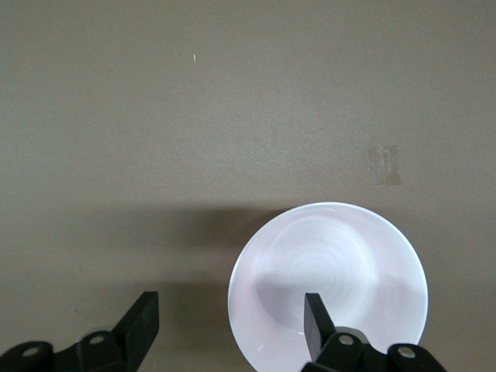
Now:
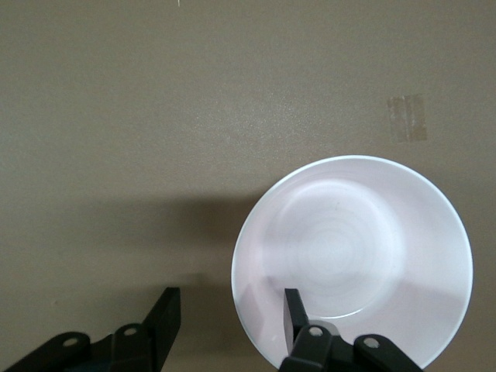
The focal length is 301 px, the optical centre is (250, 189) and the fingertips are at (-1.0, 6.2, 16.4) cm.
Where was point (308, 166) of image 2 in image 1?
[299, 207]
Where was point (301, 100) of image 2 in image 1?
[295, 146]
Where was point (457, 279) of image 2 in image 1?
[418, 300]
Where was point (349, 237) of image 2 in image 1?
[330, 265]
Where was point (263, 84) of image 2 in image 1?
[262, 131]
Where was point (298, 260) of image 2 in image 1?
[286, 280]
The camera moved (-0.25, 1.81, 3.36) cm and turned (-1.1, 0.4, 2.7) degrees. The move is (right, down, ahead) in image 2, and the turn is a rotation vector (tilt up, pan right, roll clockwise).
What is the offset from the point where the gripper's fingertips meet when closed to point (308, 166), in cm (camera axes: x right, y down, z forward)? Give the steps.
Match in image 1: (299, 207)
Lens distortion: small
Without the rotation = (299, 207) rotated by (1.1, -0.4, -2.7) degrees = (297, 199)
Shift in y = 199 - 166 = 33 px
Pixels from centre = 199 - 189 = 10 px
Depth = (focal length * move down - pixels from centre * move ahead) / shift = (301 * 1.81 - 10 * 3.36) / 33 = (544.81 - 33.6) / 33 = 511.21 / 33 = 15.5 cm
Right of the camera = (x - centre x) * depth / focal length = (308 - 250) * 15.5 / 301 = 3.0 cm
Down from the camera = (y - centre y) * depth / focal length = (166 - 189) * 15.5 / 301 = -1.2 cm
From the fingertips = (right, down, depth) - fingertips = (3.0, -1.2, 15.5) - (-1.0, 6.2, 16.4) = (4.0, -7.4, -0.9) cm
Would the fingertips close on that exact spot? no
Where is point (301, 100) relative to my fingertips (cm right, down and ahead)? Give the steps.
Match in image 1: (295, 146)
Lens distortion: small
Without the rotation = (295, 146) rotated by (1.1, -0.4, -2.7) degrees = (291, 138)
Shift in y = 138 - 100 = 38 px
Pixels from centre = 138 - 189 = -51 px
Depth = (focal length * move down - pixels from centre * move ahead) / shift = (301 * 1.81 - (-51) * 3.36) / 38 = (544.81 - (-171.36)) / 38 = 716.17 / 38 = 18.8 cm
Right of the camera = (x - centre x) * depth / focal length = (301 - 250) * 18.8 / 301 = 3.2 cm
Down from the camera = (y - centre y) * depth / focal length = (100 - 189) * 18.8 / 301 = -5.6 cm
From the fingertips = (right, down, depth) - fingertips = (3.2, -5.6, 18.8) - (-1.0, 6.2, 16.4) = (4.2, -11.8, 2.4) cm
Would the fingertips close on that exact spot? no
